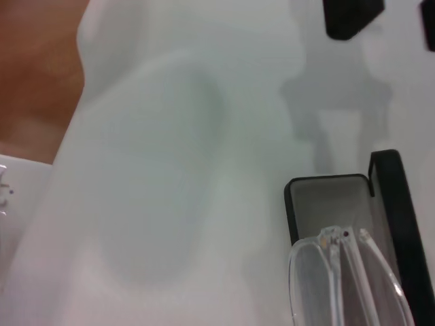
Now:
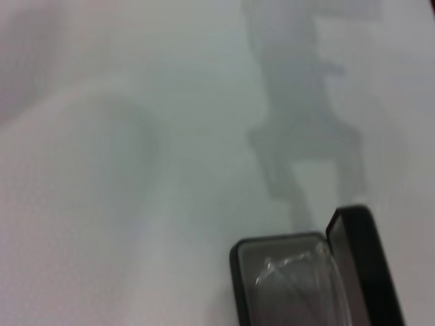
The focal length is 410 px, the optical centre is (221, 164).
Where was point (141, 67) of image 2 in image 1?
[211, 35]
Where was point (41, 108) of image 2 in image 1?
[134, 74]
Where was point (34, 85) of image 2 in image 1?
[128, 55]
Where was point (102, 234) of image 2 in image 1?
[183, 173]
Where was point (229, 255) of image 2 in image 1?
[283, 191]
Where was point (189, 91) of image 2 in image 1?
[252, 54]
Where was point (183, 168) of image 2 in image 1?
[246, 121]
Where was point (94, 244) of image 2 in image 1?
[178, 181]
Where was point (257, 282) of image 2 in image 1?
[306, 214]
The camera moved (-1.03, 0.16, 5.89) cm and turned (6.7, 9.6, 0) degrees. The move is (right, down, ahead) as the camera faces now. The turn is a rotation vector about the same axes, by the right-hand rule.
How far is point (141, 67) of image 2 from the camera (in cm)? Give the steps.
Same point in image 1: (211, 35)
Lens distortion: small
With the camera's turn undone = (211, 35) rotated by (-6.7, -9.6, 0) degrees = (143, 84)
Shift in y = 84 - 67 = 17 px
Pixels from centre = 84 - 164 = -80 px
Depth = (focal length * move down - pixels from centre * move ahead) / shift = (410 * 0.16 - (-80) * 5.89) / 17 = (65.6 - (-471.2)) / 17 = 536.8 / 17 = 31.6 cm
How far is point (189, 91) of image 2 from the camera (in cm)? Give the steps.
Same point in image 1: (252, 54)
Lens distortion: small
With the camera's turn undone = (252, 54) rotated by (-6.7, -9.6, 0) degrees = (183, 104)
Shift in y = 104 - 91 = 13 px
Pixels from centre = 104 - 164 = -60 px
Depth = (focal length * move down - pixels from centre * move ahead) / shift = (410 * 0.16 - (-60) * 5.89) / 13 = (65.6 - (-353.4)) / 13 = 419 / 13 = 32.2 cm
